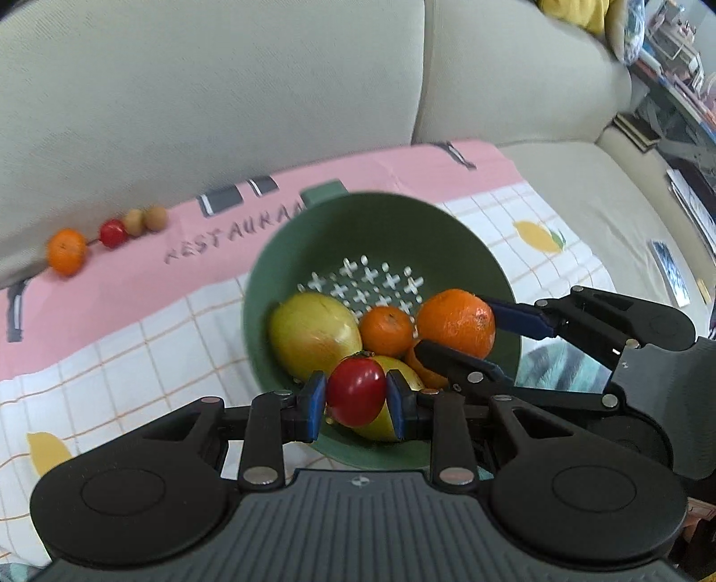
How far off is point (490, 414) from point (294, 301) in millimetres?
163

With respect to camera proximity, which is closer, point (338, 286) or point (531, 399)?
point (531, 399)

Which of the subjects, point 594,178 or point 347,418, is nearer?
point 347,418

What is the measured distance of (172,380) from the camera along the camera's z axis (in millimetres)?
220

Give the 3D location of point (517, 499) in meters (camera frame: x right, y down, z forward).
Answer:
(0.028, 0.038, 0.049)

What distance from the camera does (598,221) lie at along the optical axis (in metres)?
0.453

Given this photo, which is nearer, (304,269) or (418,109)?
(304,269)

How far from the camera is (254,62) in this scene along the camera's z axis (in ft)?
0.824

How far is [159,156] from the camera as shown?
0.847 ft

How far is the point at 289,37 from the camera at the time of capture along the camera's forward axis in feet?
0.826

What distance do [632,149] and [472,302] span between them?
102.0 cm

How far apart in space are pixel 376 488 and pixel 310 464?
0.185m

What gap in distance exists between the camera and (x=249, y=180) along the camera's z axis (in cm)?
33.6

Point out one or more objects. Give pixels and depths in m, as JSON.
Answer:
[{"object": "small tomato", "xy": [111, 232], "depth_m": 0.253}, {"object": "green colander bowl", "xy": [287, 251], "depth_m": 0.222}, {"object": "red tomato", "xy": [356, 389], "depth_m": 0.123}, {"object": "small mandarin", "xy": [385, 330], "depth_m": 0.234}]

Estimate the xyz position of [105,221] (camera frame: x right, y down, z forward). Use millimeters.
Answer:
(-262, -74, 256)

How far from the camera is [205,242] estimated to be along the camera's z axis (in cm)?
27.9

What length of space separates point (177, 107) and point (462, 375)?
318 mm

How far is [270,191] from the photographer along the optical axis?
0.325 meters
